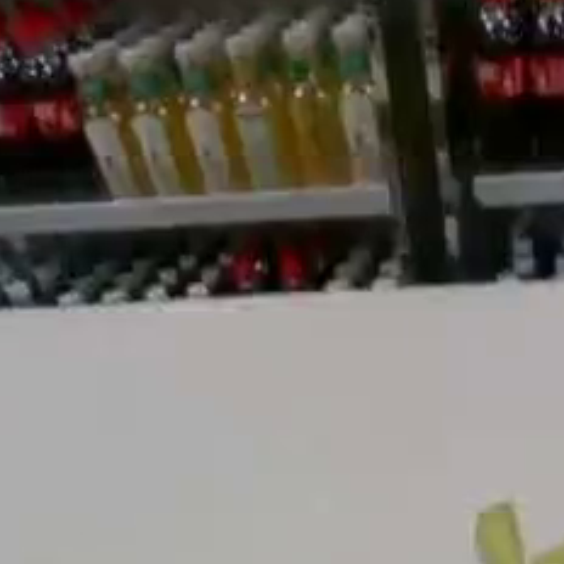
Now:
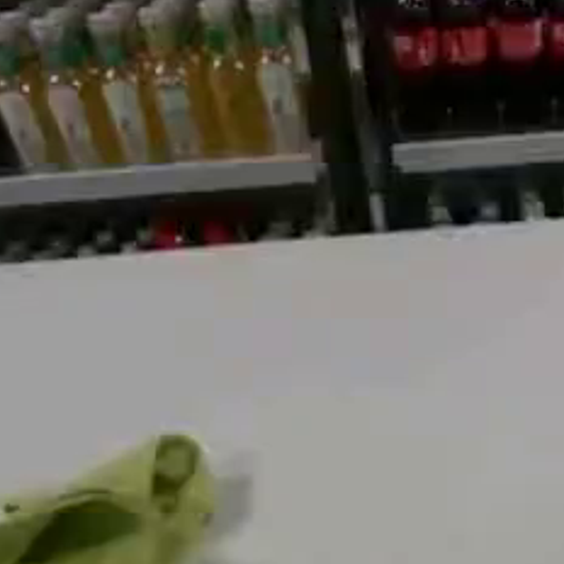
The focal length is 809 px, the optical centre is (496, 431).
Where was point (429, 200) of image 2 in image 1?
[511, 231]
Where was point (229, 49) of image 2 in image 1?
[311, 79]
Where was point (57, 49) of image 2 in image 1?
[144, 78]
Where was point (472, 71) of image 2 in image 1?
[560, 102]
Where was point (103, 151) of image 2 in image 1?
[185, 179]
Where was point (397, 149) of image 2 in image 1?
[478, 181]
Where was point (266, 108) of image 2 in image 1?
[346, 137]
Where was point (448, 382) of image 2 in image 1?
[494, 478]
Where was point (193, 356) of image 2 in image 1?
[224, 426]
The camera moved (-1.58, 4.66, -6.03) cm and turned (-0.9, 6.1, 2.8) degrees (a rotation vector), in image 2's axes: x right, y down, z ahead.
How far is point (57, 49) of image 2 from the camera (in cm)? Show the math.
Match in image 1: (144, 78)
Lens distortion: too large to triangulate
Estimated depth ~ 105.8 cm
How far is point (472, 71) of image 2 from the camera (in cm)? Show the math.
Match in image 1: (560, 102)
Lens distortion: small
Corrected for the turn = (560, 102) rotated by (0.9, -6.1, -2.8) degrees = (457, 87)
Shift in y = 87 - 71 = 16 px
Pixels from centre = 87 - 431 = -344 px
Depth = (focal length * move down - pixels from centre * move ahead) / shift = (809 * 4.66 - (-344) * (-6.03)) / 16 = (3769.94 - 2074.32) / 16 = 1695.62 / 16 = 106.0 cm
